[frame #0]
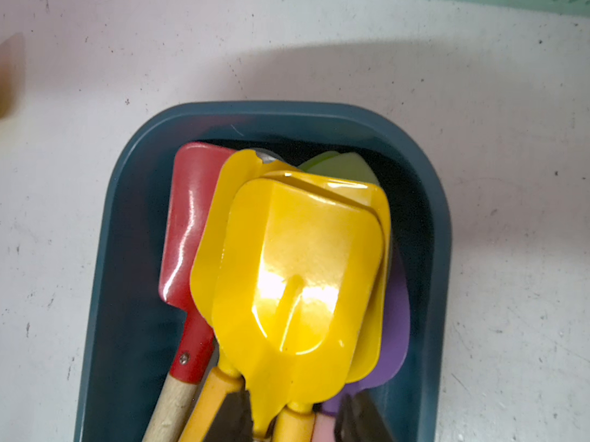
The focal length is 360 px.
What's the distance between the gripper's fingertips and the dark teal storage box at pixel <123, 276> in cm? 14.6 centimeters
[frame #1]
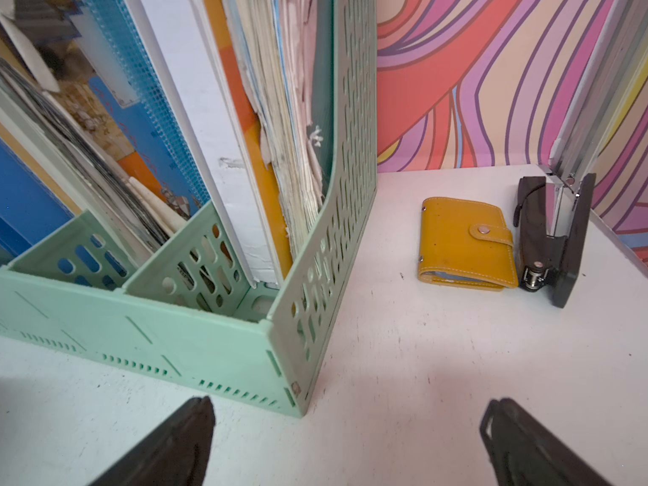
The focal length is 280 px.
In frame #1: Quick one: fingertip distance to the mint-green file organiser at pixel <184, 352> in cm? 11.7 centimeters
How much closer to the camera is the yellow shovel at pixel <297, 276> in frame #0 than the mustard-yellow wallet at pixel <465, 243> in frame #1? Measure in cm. 11.0 centimeters
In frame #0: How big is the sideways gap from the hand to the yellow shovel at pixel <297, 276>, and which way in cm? Left 0.4 centimeters
